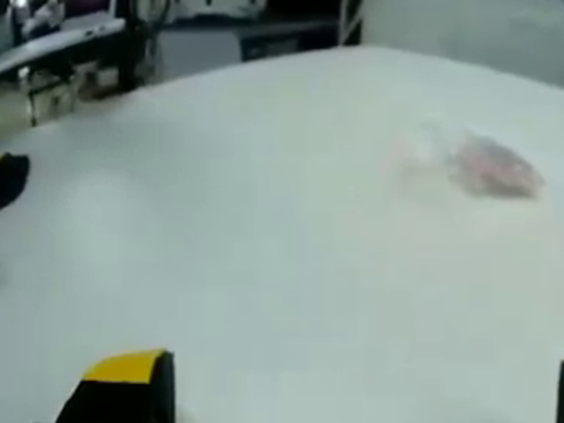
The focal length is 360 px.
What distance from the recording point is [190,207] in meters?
0.235

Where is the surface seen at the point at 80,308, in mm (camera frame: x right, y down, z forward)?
(-108, 50, 160)

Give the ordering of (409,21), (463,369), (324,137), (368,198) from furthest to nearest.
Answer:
1. (409,21)
2. (324,137)
3. (368,198)
4. (463,369)

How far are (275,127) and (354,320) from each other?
0.811 feet

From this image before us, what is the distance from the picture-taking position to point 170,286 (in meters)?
0.174

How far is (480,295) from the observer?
0.155m

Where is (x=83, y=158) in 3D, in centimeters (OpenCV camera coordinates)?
(-20.3, -4.9, 31.6)

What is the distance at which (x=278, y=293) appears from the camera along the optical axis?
16.9 centimetres

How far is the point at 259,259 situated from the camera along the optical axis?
0.624 feet

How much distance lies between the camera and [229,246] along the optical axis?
0.200 m

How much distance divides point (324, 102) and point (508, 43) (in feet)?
5.757

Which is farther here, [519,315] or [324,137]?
[324,137]

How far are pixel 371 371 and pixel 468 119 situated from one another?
0.365 m

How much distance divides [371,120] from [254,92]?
18.7 centimetres

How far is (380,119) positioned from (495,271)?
24.8 centimetres

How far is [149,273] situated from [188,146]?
0.554 feet

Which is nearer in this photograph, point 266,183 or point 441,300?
point 441,300

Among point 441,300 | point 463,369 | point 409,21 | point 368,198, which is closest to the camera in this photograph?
point 463,369

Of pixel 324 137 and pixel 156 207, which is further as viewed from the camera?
pixel 324 137

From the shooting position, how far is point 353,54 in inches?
30.62

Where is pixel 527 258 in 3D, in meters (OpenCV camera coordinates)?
(0.143, 0.030, 0.172)

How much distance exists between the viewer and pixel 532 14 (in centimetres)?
132.5

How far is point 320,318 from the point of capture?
0.154 meters
